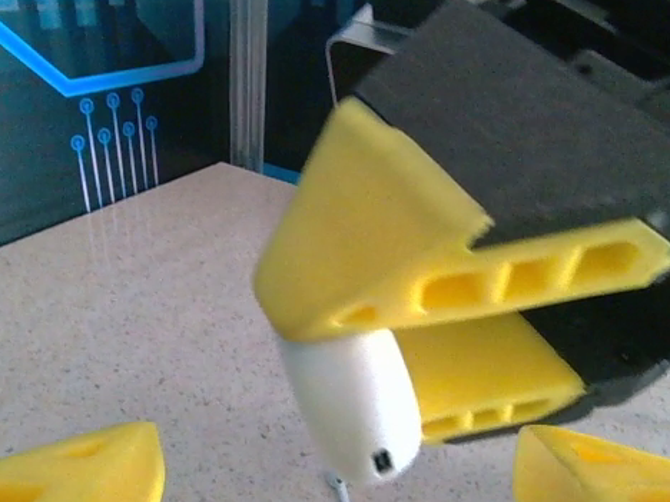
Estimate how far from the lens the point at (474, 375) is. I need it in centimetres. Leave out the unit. 13.4
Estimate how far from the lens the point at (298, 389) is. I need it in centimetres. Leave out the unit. 9.8
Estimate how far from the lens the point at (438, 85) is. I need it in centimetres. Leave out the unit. 8.9
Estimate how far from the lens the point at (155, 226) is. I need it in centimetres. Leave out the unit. 64.9
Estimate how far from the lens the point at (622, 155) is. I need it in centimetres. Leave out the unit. 7.5
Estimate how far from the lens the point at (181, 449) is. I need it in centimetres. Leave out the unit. 37.3
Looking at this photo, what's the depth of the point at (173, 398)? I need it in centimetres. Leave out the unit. 41.3
